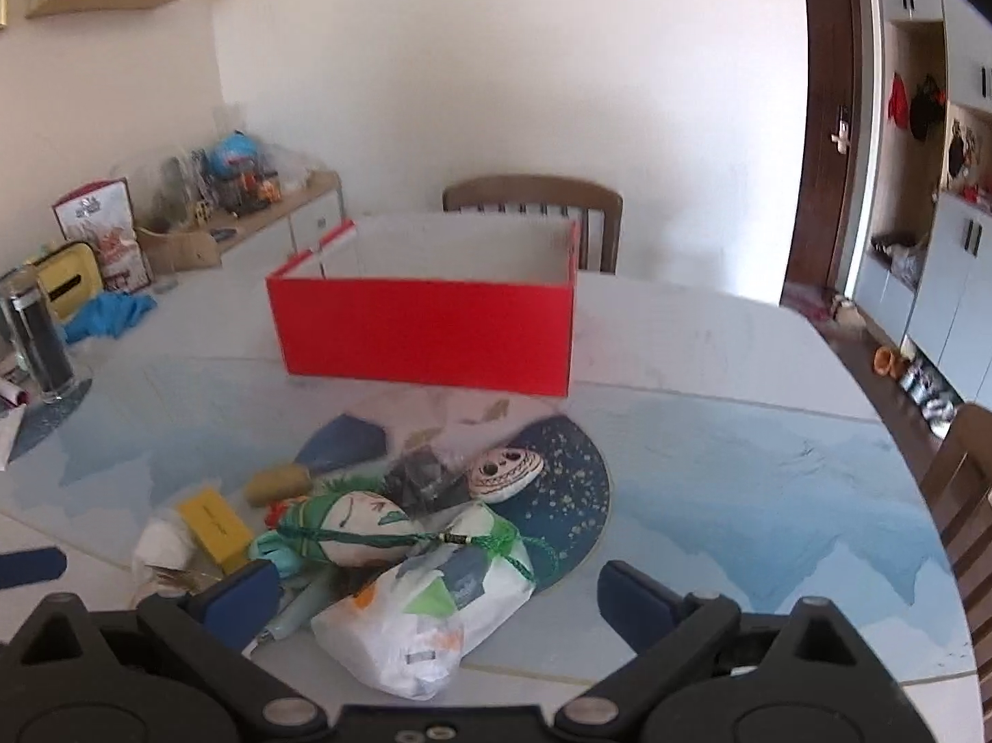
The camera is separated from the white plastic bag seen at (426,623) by 23.4 centimetres.
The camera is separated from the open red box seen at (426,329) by 43.2 centimetres.
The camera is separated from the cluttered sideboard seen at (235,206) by 111.5 centimetres.
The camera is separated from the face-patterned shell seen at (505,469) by 33.2 centimetres.
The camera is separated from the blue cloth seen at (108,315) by 67.0 centimetres.
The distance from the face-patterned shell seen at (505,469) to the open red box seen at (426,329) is 16.3 centimetres.
